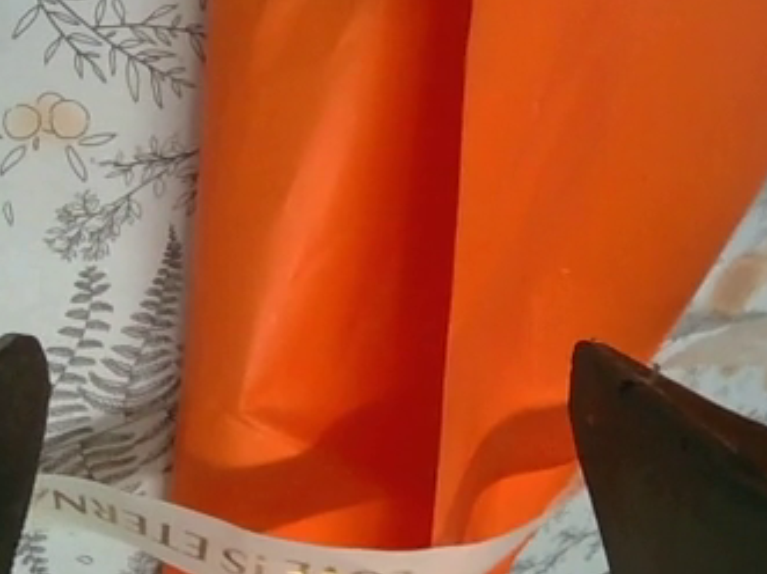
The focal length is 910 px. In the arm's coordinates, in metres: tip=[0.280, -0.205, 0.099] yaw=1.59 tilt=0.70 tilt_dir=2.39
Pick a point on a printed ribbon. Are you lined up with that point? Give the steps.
Printed ribbon: pixel (283, 565)
Where the gripper would land if lowered straight down: (122, 200)
Gap right in the image: about 0.020 m
Gap up in the image: about -0.090 m
Image right, in the arm's axes = (cos(yaw), sin(yaw)) = (cos(1.59), sin(1.59)) = (-0.019, 1.000)
Image up, in the arm's axes = (-sin(yaw), cos(yaw)) = (-1.000, -0.019)
Move = gap right * image right + gap up * image up = 0.020 * (-0.019, 1.000) + (-0.090) * (-1.000, -0.019) = (0.090, 0.022) m
Goal = tip + move = (0.280, -0.205) + (0.090, 0.022) = (0.370, -0.183) m
Distance to move = sqrt(0.090^2 + 0.022^2) = 0.093 m
Lined up (within 0.02 m)? 0.093 >= 0.02, so no
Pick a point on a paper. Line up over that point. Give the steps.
Paper: pixel (608, 33)
Where the gripper would land if lowered straight down: (122, 200)
Gap right in the image: about 0.107 m
Gap up in the image: about 0.037 m
Image right, in the arm's axes = (cos(yaw), sin(yaw)) = (cos(1.59), sin(1.59)) = (-0.019, 1.000)
Image up, in the arm's axes = (-sin(yaw), cos(yaw)) = (-1.000, -0.019)
Move = gap right * image right + gap up * image up = 0.107 * (-0.019, 1.000) + 0.037 * (-1.000, -0.019) = (-0.039, 0.106) m
Goal = tip + move = (0.280, -0.205) + (-0.039, 0.106) = (0.241, -0.099) m
Distance to move = sqrt((-0.039)^2 + 0.106^2) = 0.113 m
Lined up before moving (within 0.02 m)? 0.113 >= 0.02, so no
